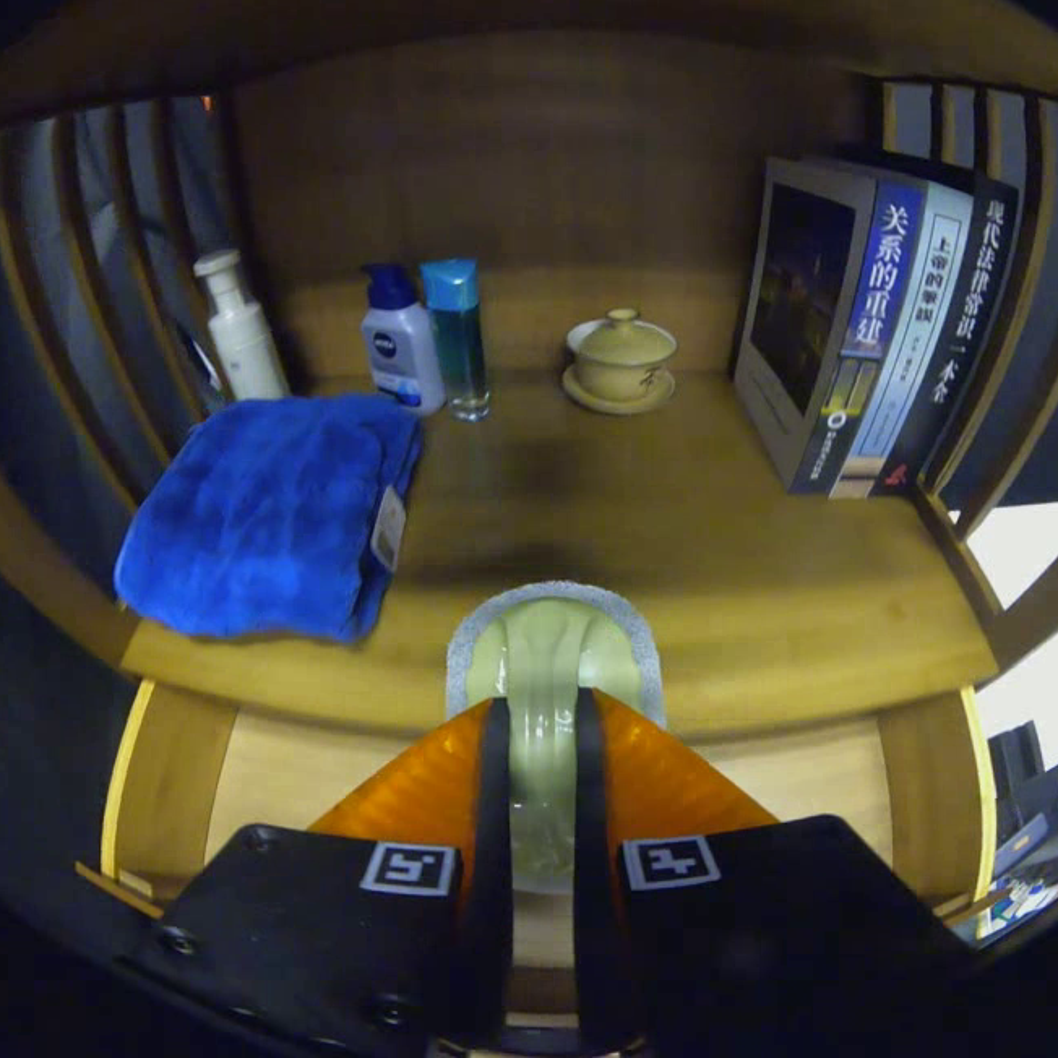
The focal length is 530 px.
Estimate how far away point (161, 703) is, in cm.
25.6
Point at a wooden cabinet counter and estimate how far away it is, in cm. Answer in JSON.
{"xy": [724, 537], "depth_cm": 31.9}
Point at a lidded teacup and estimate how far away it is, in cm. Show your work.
Location: (622, 362)
Opposite edges: (572, 362), (670, 362)
Apparent size = 670 - 572 = 98 px
Physical size ~ 7.5 cm
Depth = focal length * physical size / apparent size = 530 * 7.5 / 98 = 40.6 cm
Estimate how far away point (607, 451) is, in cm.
39.1
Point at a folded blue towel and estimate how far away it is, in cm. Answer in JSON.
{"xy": [266, 516], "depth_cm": 26.6}
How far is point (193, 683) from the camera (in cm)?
24.3
